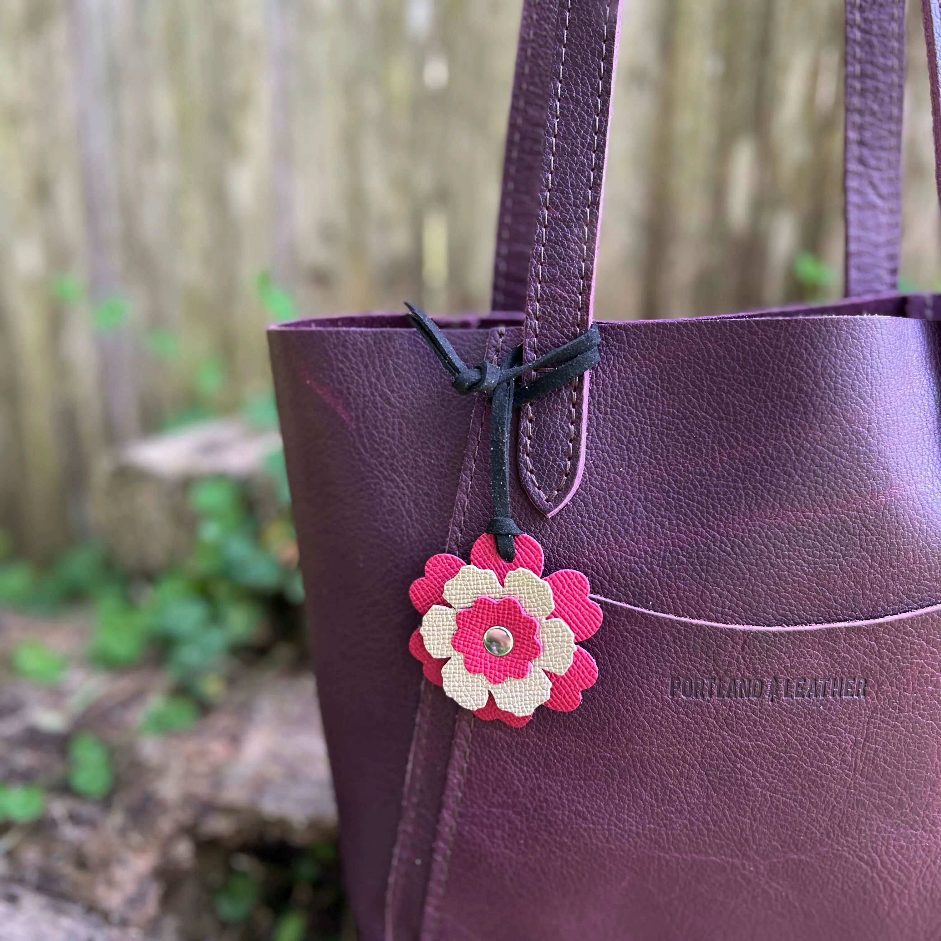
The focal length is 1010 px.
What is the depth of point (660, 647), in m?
0.363
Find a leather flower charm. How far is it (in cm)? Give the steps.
Location: (504, 631)
Edge pixels: (420, 579), (593, 684)
Size in the image = √((593 − 420)² + (684 − 579)²) = 202 px
Physical size ≈ 7.2 cm
Distance from the camera = focal length × physical size ÷ size in the image = 1010 × 7.2 ÷ 202 = 36.0 cm
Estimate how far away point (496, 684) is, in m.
0.362
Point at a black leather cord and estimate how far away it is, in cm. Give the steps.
Location: (507, 402)
Edge pixels: (501, 558), (517, 347)
Size in the image = √((517 − 501)² + (558 − 347)²) = 212 px
Physical size ≈ 7.4 cm
Distance from the camera = focal length × physical size ÷ size in the image = 1010 × 7.4 ÷ 212 = 35.3 cm
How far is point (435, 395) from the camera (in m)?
0.373
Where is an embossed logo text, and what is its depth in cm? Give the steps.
Location: (769, 688)
Edge pixels: (669, 688), (870, 688)
Size in the image = 870 − 669 = 201 px
Physical size ≈ 7.2 cm
Distance from the camera = focal length × physical size ÷ size in the image = 1010 × 7.2 ÷ 201 = 36.2 cm
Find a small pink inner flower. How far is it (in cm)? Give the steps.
Location: (481, 643)
Edge pixels: (457, 612), (532, 663)
Size in the image = √((532 − 457)² + (663 − 612)²) = 91 px
Physical size ≈ 3.2 cm
Distance from the camera = focal length × physical size ÷ size in the image = 1010 × 3.2 ÷ 91 = 35.5 cm
